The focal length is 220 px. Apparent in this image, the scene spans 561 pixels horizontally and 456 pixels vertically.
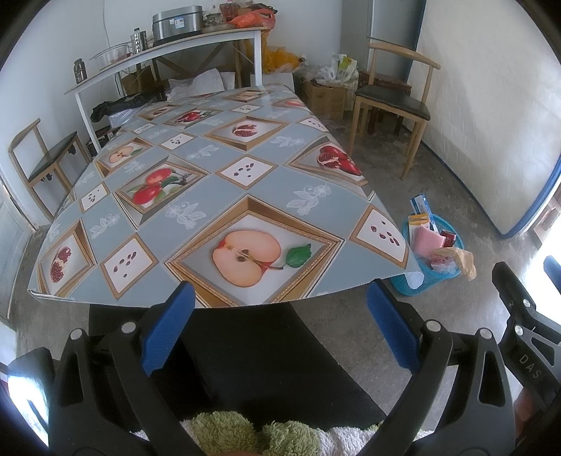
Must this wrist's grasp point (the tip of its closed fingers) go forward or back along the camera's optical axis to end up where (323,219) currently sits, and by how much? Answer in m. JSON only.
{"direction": "forward", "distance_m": 0.107}

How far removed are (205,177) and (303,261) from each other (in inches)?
7.60

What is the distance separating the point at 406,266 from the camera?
0.192 meters

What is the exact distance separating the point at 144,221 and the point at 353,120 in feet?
3.677

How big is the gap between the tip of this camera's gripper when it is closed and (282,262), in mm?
76

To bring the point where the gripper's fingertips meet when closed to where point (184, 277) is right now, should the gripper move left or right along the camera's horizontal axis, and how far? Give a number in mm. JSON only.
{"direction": "left", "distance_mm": 97}

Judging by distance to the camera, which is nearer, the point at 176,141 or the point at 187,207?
the point at 187,207

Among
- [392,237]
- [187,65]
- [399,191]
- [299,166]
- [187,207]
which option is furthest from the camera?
[187,65]

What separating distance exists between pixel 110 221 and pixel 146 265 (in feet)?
0.391

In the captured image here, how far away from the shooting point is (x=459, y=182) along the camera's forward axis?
109.9 cm

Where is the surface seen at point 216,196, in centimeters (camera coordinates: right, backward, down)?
(-8.5, -27.0, -3.6)

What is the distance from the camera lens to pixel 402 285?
0.622 meters

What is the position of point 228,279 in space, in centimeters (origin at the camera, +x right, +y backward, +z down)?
(-5.1, -19.5, 5.2)

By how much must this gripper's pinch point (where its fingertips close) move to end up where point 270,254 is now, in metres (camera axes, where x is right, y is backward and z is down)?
(-0.011, -0.083, -0.004)

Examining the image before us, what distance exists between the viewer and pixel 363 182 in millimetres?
287

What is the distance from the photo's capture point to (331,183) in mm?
274

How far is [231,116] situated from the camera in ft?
1.517

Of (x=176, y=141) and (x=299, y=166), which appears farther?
(x=176, y=141)

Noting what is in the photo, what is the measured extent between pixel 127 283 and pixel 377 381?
2.224ft

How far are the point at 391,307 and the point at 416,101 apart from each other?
1337mm

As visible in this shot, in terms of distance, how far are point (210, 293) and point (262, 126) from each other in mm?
349

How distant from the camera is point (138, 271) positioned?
0.195m

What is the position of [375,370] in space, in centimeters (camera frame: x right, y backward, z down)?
(28.3, -49.6, 44.4)

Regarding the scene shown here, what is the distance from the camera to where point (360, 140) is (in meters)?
1.344

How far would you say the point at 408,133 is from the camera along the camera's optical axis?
4.885 feet

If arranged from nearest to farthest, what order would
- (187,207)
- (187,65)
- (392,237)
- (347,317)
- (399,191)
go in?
(392,237) → (187,207) → (347,317) → (399,191) → (187,65)

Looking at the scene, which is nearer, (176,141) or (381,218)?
(381,218)
